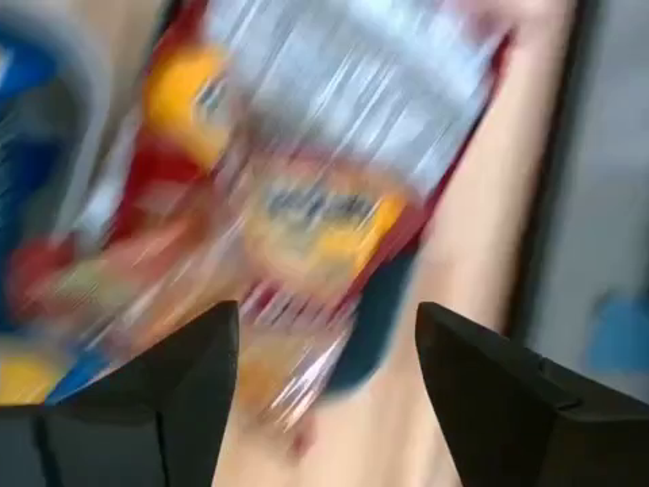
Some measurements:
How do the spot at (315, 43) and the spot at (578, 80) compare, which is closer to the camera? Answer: The spot at (315, 43).
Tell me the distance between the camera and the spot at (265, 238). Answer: About 14.6 centimeters.
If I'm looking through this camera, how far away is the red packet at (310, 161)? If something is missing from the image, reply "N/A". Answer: About 14.6 centimeters.
